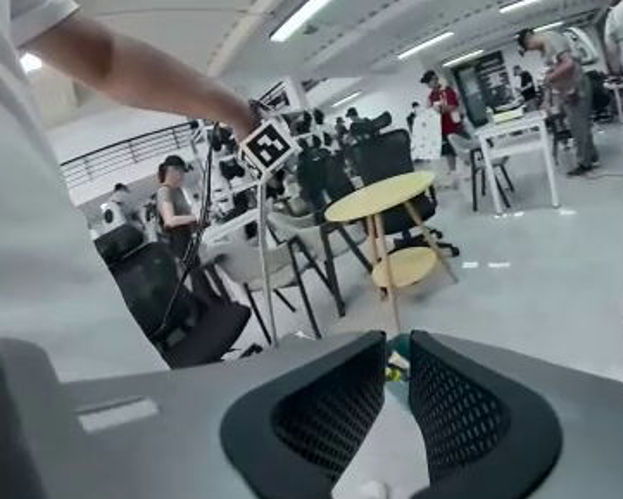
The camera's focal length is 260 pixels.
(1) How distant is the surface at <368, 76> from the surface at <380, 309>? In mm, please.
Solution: 4953mm.
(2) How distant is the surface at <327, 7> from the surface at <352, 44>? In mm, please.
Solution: 1094mm.
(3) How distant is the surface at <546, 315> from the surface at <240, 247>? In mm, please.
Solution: 1504mm.
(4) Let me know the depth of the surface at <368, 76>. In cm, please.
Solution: 459cm.
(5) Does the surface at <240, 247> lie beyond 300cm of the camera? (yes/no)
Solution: No.
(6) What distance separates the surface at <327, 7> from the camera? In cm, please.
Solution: 253cm.
